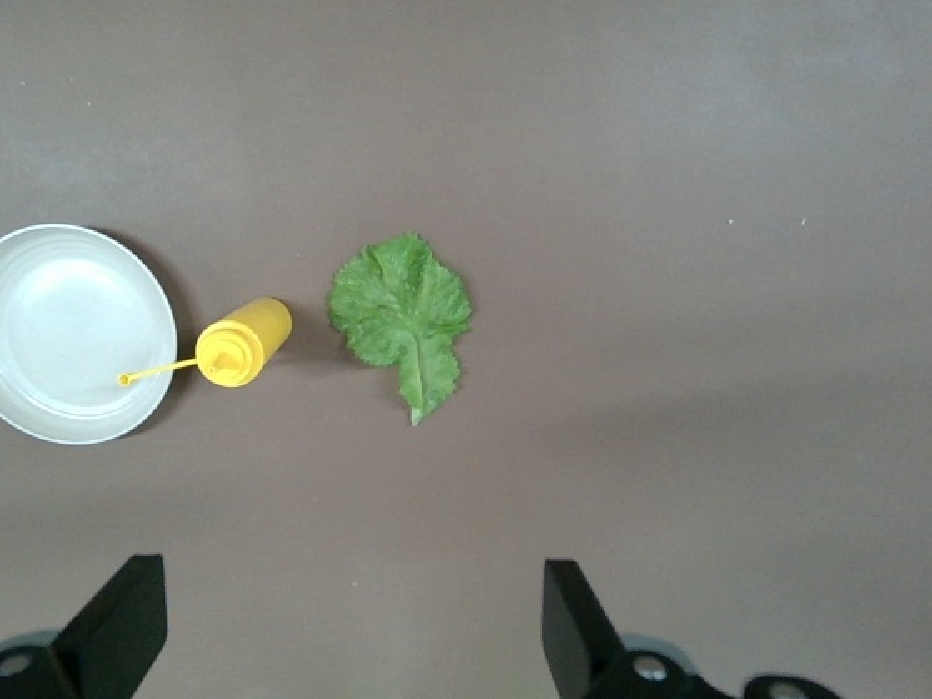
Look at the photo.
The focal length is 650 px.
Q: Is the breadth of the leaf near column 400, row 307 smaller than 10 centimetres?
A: no
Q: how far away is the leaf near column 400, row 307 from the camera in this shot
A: 56.7 centimetres
